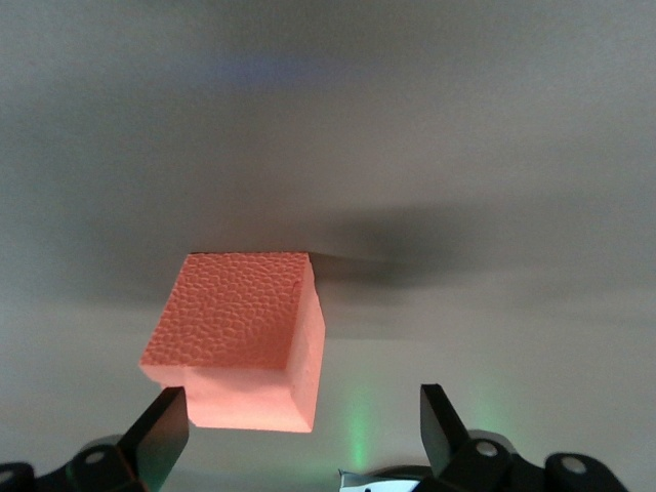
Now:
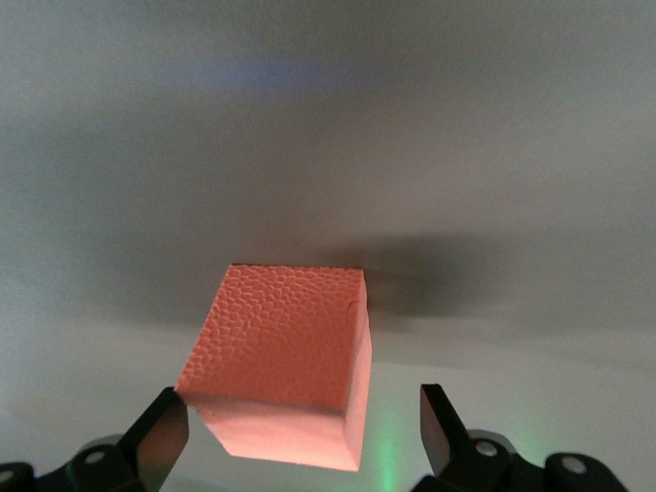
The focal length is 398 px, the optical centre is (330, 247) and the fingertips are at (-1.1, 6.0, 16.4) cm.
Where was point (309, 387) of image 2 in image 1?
[257, 356]
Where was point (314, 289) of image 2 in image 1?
[263, 272]
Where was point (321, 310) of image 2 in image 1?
[269, 289]
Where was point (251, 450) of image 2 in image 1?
[215, 419]
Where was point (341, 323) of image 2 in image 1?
[287, 300]
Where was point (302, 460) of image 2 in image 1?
[261, 426]
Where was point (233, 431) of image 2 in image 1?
[195, 401]
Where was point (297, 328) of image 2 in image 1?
[248, 306]
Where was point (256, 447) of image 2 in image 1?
[219, 416]
